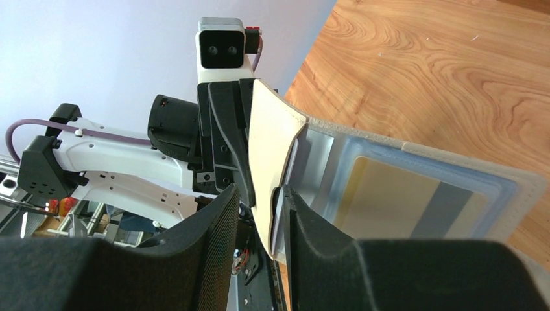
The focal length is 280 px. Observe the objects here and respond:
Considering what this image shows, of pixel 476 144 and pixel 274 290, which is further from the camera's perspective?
pixel 274 290

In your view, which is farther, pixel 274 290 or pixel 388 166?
pixel 274 290

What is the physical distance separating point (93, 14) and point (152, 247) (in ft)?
2.42

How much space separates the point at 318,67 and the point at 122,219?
78.7 cm

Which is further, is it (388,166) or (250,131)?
(250,131)

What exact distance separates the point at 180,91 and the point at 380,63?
0.51 metres

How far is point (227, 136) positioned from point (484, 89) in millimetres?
235

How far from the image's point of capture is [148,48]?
663 mm

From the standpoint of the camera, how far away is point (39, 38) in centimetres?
62.5

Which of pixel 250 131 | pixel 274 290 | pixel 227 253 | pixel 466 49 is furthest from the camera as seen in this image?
pixel 274 290

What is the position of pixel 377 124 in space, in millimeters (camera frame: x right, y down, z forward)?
(139, -39, 368)

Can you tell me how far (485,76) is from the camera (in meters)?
0.26

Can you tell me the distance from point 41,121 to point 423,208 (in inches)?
18.14

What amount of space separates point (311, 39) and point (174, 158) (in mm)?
486

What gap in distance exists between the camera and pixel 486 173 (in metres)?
0.11

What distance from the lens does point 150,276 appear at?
0.154ft

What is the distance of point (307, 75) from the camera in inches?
25.28

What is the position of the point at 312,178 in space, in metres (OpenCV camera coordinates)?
(0.020, 0.013, 0.143)

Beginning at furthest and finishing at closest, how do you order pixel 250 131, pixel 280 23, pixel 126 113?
1. pixel 126 113
2. pixel 280 23
3. pixel 250 131

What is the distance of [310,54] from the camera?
0.67m

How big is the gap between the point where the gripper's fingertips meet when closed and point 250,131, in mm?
64

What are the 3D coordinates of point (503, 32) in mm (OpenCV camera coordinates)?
(212, -111, 253)

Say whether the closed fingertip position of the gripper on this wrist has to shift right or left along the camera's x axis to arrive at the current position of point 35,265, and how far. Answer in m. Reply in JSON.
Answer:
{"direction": "left", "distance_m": 0.021}

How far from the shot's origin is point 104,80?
2.260 ft

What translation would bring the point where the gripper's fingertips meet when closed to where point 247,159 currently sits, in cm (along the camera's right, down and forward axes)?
(-1.3, -1.6, 6.6)

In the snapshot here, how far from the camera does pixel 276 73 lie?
28.56 inches

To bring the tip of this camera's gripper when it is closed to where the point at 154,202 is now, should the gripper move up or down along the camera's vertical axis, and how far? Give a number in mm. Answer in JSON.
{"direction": "down", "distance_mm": 65}
